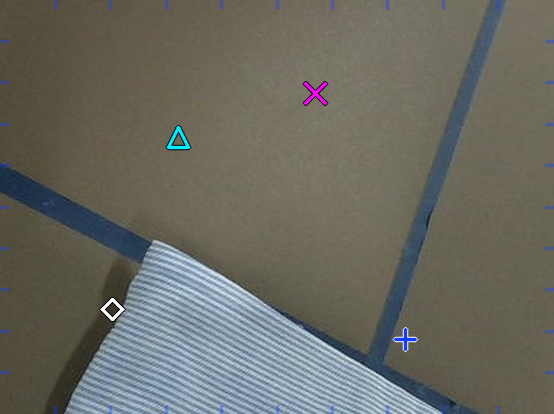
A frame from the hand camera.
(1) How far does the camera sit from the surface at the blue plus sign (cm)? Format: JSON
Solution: {"answer_cm": 32.6}
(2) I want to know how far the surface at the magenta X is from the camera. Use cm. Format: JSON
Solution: {"answer_cm": 31.9}
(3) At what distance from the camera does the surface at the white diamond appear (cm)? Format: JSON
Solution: {"answer_cm": 26.1}
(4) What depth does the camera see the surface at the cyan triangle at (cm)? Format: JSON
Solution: {"answer_cm": 28.4}
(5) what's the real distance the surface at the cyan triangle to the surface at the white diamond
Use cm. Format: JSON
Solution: {"answer_cm": 7.6}
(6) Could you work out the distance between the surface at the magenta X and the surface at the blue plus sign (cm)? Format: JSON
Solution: {"answer_cm": 12.5}
